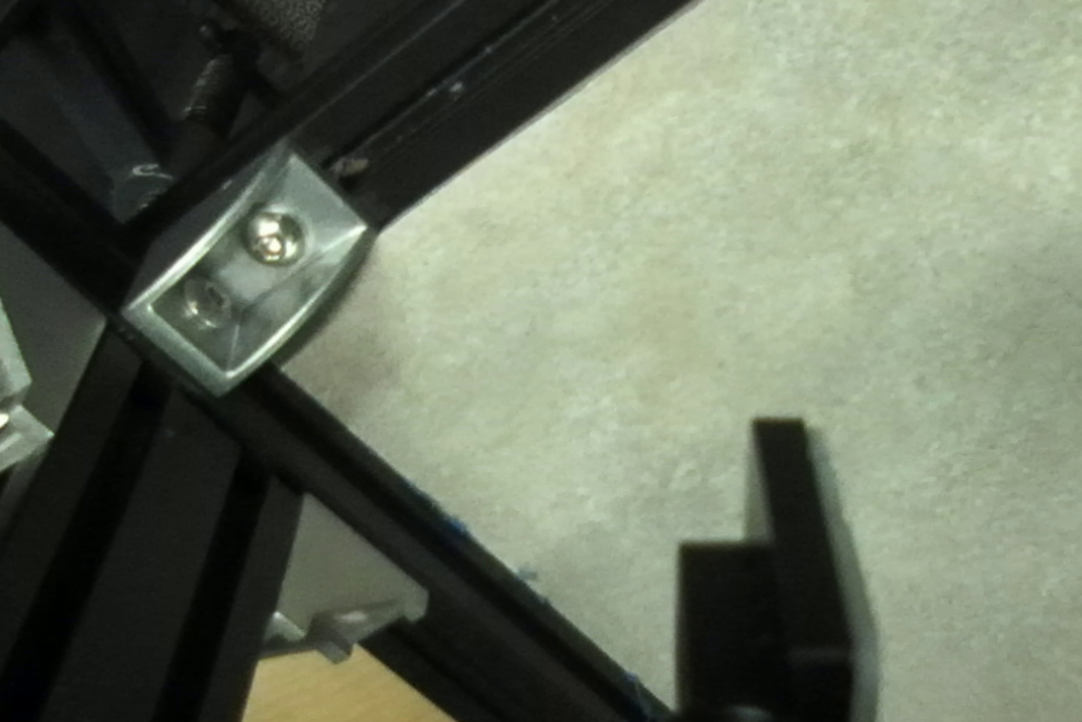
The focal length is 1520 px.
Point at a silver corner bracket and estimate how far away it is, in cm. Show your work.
Position in the image: (250, 266)
Endpoints: (163, 352), (329, 185)
Span in pixels = √((329 - 163)² + (352 - 185)²) = 235 px
Real span ≈ 3.5 cm
Distance from the camera = focal length × real span / span in pixels = 1520 × 3.5 / 235 = 22.6 cm
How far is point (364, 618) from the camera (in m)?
0.24
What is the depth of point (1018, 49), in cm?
21.4
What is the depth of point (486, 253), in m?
0.23
